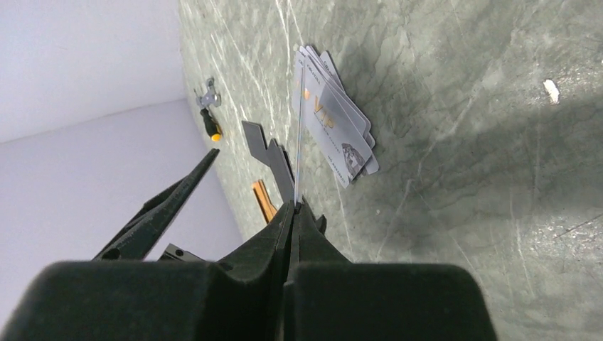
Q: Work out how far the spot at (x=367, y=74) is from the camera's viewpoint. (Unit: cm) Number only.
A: 17
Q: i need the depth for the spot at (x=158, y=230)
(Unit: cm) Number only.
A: 18
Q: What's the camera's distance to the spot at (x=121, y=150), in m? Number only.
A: 0.85
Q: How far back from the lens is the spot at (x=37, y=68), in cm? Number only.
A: 57
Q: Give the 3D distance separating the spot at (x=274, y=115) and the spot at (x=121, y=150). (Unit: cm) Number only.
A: 71
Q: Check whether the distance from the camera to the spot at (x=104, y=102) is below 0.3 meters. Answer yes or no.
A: No
